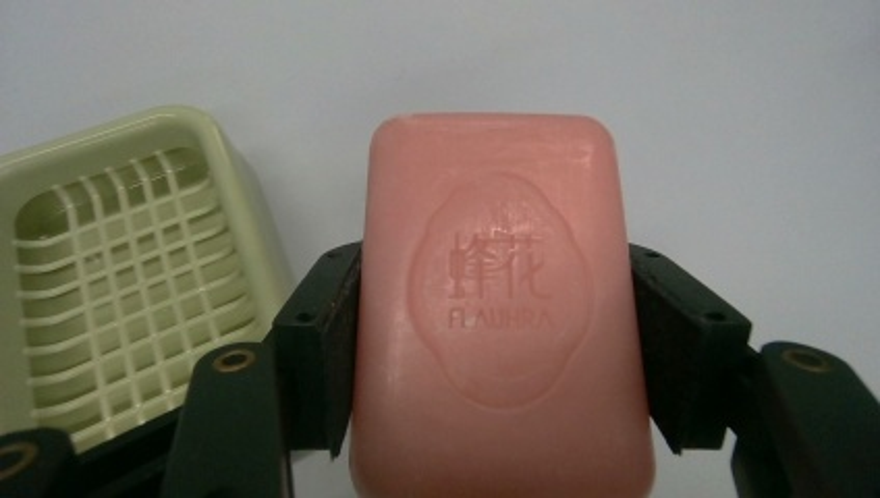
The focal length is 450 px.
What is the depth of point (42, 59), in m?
0.206
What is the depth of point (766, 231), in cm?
17.9
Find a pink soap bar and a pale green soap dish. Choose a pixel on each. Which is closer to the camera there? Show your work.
Pink soap bar: at (503, 405), depth: about 7.4 cm
Pale green soap dish: at (144, 277), depth: about 14.9 cm
Depths: 7.4 < 14.9
Closer to the camera: pink soap bar
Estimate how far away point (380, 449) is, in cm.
7.3
